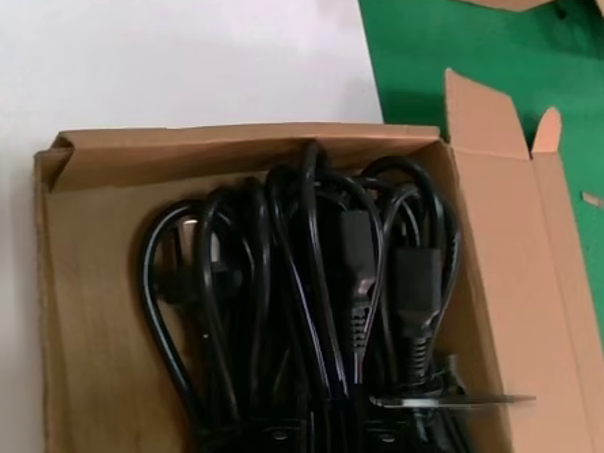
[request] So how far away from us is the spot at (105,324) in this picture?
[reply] approximately 8.4 inches
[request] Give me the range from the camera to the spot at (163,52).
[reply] approximately 9.6 inches
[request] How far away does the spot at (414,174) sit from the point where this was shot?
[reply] approximately 9.7 inches
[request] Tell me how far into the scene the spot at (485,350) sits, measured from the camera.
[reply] approximately 10.4 inches
